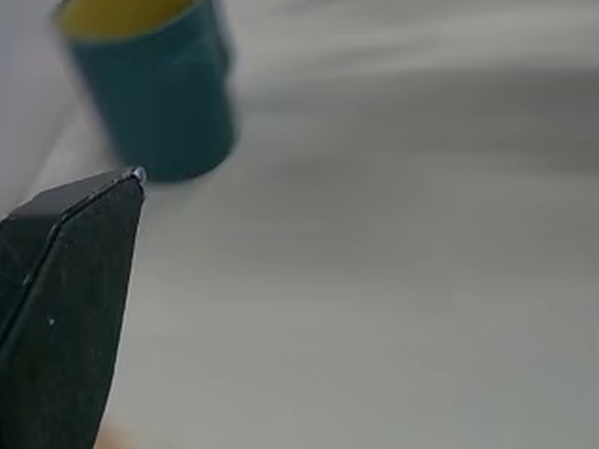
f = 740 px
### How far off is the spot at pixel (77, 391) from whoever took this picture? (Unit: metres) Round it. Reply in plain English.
In this image, the depth of the spot at pixel (77, 391) is roughly 0.08 metres.

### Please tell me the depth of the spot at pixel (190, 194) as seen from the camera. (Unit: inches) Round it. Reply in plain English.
The camera sees the spot at pixel (190, 194) at a depth of 16 inches.

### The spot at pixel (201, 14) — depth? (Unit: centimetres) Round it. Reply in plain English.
Seen from the camera, the spot at pixel (201, 14) lies at a depth of 36 centimetres.

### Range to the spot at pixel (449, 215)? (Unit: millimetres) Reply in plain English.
The range from the camera to the spot at pixel (449, 215) is 352 millimetres.

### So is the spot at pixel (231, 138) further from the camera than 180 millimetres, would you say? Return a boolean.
true

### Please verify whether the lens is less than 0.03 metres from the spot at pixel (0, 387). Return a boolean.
false

